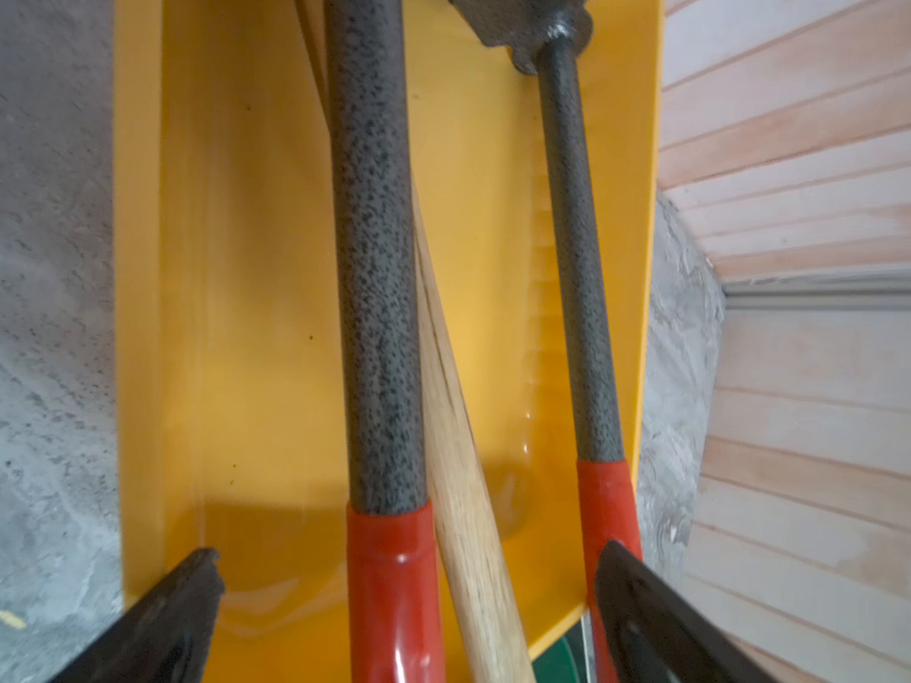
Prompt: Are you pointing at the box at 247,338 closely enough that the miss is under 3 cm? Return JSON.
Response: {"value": false}

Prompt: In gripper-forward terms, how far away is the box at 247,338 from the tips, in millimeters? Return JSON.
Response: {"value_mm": 79}

